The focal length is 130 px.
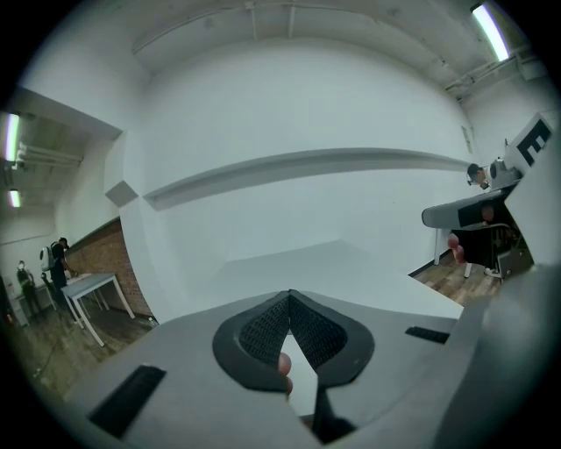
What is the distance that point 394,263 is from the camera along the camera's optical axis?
3.961ft

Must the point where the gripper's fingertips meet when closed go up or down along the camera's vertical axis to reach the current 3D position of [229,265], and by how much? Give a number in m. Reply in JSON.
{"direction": "down", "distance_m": 0.272}

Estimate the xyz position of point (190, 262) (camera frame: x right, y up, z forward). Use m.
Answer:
(-0.875, -0.354, 1.057)

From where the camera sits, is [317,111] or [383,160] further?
[383,160]

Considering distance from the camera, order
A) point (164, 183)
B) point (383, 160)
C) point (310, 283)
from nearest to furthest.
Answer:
point (310, 283) < point (164, 183) < point (383, 160)

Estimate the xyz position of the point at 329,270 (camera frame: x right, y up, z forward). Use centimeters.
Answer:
(23.5, -24.5, 66.6)

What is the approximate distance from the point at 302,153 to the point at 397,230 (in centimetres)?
124.3

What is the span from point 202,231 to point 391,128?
197.1cm

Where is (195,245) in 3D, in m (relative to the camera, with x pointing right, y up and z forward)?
(-0.790, -0.191, 1.043)

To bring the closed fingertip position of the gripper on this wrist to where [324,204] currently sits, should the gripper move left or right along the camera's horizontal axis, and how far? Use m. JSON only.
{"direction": "right", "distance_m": 0.324}

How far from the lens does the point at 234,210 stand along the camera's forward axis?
1.031 metres

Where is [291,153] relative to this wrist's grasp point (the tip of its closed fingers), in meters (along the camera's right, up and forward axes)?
(0.038, 0.562, 0.765)

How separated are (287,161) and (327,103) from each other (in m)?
0.611

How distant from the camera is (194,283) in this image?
108.3 cm

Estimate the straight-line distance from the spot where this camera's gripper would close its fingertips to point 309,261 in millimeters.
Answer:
743

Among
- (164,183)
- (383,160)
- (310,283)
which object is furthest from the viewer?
(383,160)

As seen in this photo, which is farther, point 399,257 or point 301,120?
point 399,257

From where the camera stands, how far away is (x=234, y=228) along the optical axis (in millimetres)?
1048

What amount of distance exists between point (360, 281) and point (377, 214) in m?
0.892

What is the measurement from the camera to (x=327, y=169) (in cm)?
104.0

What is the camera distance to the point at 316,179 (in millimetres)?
1044

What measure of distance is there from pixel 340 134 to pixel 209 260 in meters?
1.514

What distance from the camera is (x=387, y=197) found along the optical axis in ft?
3.637

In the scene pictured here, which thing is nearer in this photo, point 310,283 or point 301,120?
point 310,283

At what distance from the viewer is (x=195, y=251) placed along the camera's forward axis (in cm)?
104.8

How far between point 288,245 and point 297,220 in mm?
224

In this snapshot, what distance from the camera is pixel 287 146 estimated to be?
86.3 cm
